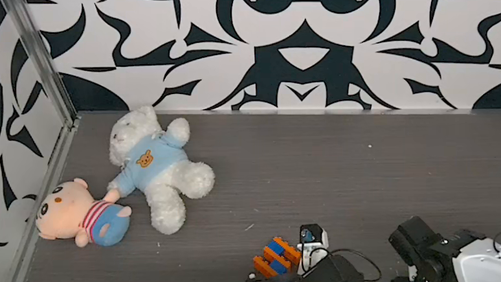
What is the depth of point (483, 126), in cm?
124.4
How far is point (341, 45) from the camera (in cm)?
115.3
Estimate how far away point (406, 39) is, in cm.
112.7
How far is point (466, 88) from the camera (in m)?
1.223
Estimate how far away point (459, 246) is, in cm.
66.5
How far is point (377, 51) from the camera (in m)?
1.137
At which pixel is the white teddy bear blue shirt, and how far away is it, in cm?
(151, 158), 102.4 cm
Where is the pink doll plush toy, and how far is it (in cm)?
(70, 211), 94.7 cm
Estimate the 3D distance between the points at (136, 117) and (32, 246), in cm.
34.4
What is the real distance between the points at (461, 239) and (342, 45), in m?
0.611
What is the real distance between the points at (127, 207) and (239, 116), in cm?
40.0
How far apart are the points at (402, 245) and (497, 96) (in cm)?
66.9
